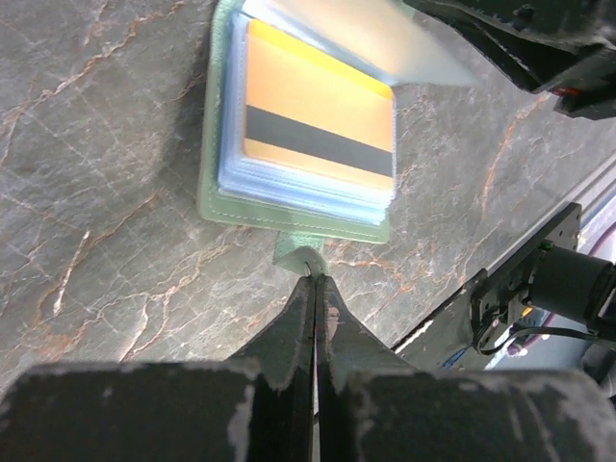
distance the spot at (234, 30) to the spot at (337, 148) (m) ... 0.062
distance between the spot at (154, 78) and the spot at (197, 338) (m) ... 0.115
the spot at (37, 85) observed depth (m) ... 0.134
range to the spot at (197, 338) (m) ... 0.196
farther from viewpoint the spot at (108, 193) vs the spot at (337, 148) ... spot at (337, 148)
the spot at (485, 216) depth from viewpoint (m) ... 0.334
